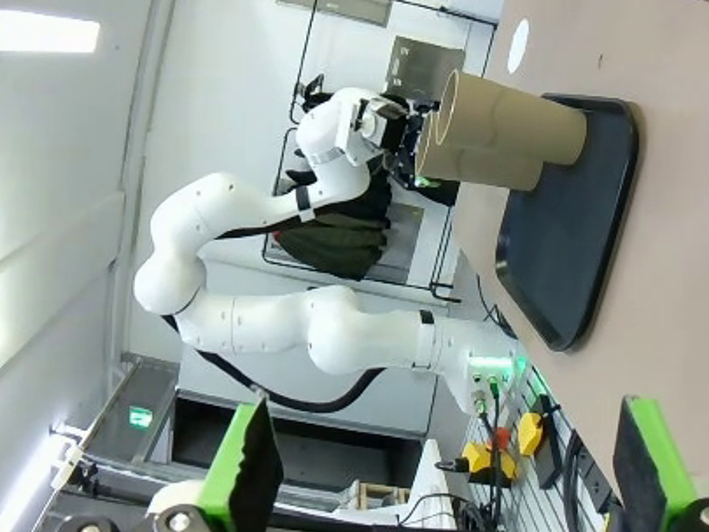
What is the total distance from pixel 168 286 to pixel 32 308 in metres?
2.588

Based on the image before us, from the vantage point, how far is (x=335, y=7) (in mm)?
4115

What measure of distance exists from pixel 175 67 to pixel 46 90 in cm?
150.0

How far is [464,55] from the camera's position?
4.184 m

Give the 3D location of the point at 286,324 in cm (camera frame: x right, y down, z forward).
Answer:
(-12.1, 10.3, 111.1)

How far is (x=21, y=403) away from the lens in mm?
3314

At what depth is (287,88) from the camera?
167.34 inches

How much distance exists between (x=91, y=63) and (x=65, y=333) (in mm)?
1685

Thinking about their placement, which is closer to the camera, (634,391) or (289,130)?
(634,391)

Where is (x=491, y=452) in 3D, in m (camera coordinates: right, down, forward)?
(0.235, 0.332, 1.075)

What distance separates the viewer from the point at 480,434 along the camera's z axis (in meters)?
1.141

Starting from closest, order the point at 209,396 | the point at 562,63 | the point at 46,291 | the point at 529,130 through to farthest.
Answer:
the point at 529,130 → the point at 562,63 → the point at 46,291 → the point at 209,396

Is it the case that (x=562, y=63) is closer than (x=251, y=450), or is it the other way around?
(x=251, y=450)

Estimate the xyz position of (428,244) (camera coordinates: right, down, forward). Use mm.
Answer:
(536, -159, 4631)

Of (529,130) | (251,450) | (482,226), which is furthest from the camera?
(482,226)

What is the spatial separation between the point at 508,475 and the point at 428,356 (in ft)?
0.856

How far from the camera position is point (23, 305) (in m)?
3.092

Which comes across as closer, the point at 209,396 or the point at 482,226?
the point at 482,226

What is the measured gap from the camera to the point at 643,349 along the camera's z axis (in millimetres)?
476

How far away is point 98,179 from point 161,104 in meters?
0.827

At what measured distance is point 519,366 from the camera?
111.2 centimetres

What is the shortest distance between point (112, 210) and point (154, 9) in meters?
1.362

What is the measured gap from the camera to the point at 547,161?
0.763 m
